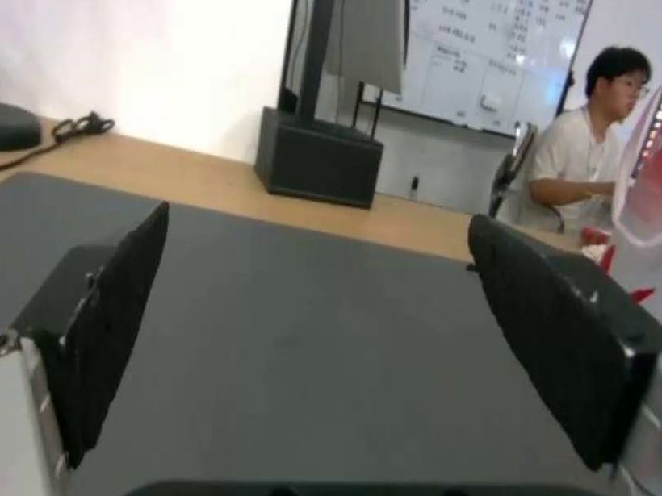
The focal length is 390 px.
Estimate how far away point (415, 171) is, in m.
3.287
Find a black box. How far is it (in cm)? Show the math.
Location: (326, 162)
Endpoints: (258, 148), (377, 172)
Size in pixels = √((377 - 258)² + (172 - 148)²) = 121 px
Real size ≈ 22.2 cm
Depth = focal length · real size / size in pixels = 390 · 22.2 / 121 = 71.6 cm
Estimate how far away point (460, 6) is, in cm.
271.5
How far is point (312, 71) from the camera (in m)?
0.903
